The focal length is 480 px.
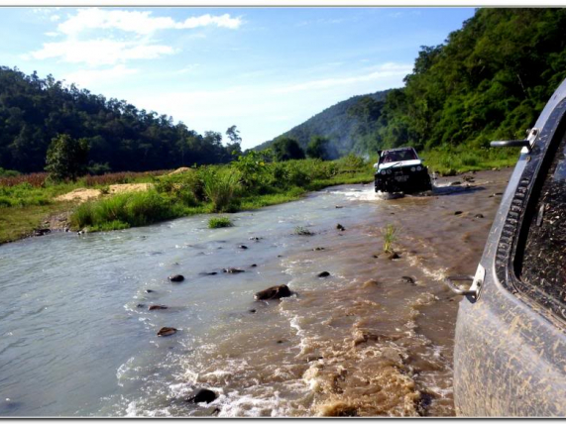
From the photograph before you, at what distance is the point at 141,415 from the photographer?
3.59m

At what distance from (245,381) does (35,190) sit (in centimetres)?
2701

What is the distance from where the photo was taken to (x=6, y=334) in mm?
5591

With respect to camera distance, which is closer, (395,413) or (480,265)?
(480,265)

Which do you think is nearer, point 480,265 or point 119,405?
point 480,265

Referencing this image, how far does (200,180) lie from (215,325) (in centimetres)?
1554

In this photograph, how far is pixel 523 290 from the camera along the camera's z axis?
5.07 feet

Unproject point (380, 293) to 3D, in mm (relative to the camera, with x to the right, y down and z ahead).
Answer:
(1227, 1039, 6161)

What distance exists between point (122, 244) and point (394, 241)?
671 centimetres

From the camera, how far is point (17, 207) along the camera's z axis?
2057 centimetres

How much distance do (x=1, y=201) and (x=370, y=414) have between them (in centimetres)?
2287

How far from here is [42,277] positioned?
8486 millimetres

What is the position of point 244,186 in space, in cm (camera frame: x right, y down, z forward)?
(-187, -121, 2287)

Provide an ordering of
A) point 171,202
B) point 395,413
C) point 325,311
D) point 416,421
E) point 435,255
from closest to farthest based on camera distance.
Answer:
point 416,421 → point 395,413 → point 325,311 → point 435,255 → point 171,202

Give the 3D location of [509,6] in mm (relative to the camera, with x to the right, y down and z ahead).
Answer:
(1288, -1171, 2809)

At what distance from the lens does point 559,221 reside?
1.52 m

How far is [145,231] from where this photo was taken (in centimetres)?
1420

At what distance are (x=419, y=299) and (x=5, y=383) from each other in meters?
4.49

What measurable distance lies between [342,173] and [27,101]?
56657 mm

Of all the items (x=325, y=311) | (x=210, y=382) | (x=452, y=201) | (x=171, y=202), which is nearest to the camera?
(x=210, y=382)

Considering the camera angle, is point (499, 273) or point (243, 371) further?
point (243, 371)

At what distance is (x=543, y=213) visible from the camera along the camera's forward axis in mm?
1578

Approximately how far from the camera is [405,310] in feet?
17.9
